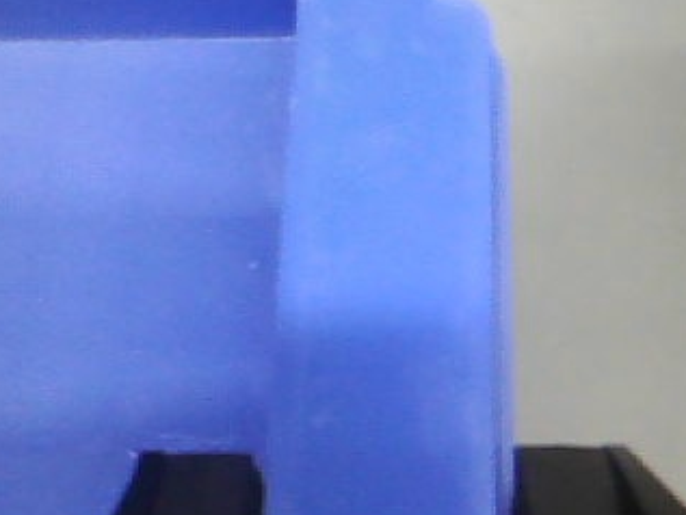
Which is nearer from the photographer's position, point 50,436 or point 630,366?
point 50,436

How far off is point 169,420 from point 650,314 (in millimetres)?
915

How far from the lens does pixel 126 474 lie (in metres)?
0.287

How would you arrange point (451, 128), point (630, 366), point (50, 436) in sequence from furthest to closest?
1. point (630, 366)
2. point (50, 436)
3. point (451, 128)

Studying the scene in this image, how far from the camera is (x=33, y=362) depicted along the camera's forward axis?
272 mm

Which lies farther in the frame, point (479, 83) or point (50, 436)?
point (50, 436)

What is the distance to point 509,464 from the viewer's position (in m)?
0.108

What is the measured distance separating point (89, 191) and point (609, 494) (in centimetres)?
20.6

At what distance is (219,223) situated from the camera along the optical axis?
31.2 centimetres

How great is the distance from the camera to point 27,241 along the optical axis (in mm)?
284

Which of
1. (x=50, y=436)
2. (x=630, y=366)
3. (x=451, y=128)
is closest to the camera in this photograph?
(x=451, y=128)

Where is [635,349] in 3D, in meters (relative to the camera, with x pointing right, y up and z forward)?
(0.333, -0.105, 1.219)

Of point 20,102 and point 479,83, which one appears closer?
point 479,83

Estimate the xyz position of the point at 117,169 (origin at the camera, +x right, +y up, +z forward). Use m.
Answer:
(-0.061, 0.024, 0.290)

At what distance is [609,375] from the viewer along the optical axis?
4.225 feet

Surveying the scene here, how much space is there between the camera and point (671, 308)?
3.626ft

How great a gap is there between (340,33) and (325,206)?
18 millimetres

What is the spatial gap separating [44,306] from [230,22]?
9.1cm

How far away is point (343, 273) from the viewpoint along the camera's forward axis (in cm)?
11.2

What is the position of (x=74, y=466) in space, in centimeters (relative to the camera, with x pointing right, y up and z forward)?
(-6.7, -5.2, 27.1)

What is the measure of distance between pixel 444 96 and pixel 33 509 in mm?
199

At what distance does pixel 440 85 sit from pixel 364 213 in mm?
15

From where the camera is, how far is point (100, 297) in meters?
0.283
